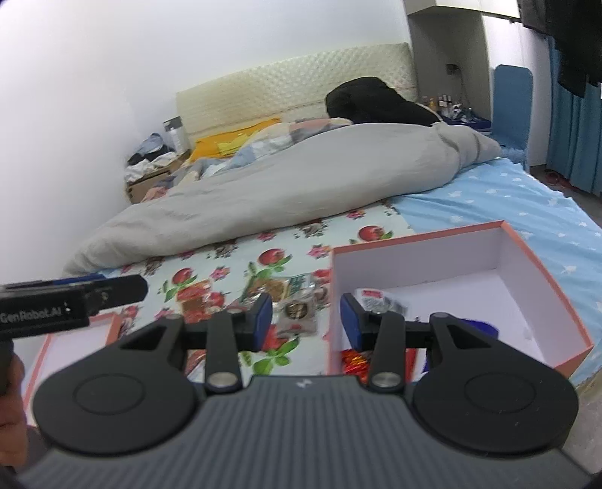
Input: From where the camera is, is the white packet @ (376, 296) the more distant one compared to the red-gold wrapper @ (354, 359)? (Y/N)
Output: Y
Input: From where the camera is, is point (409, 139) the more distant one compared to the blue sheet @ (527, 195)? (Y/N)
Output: Y
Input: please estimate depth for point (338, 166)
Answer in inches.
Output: Roughly 34.1 inches from the viewpoint.
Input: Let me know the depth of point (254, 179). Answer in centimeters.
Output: It's 94.7 centimeters away.
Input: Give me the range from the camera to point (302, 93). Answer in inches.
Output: Around 73.2 inches.
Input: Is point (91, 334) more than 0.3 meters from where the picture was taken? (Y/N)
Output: Y
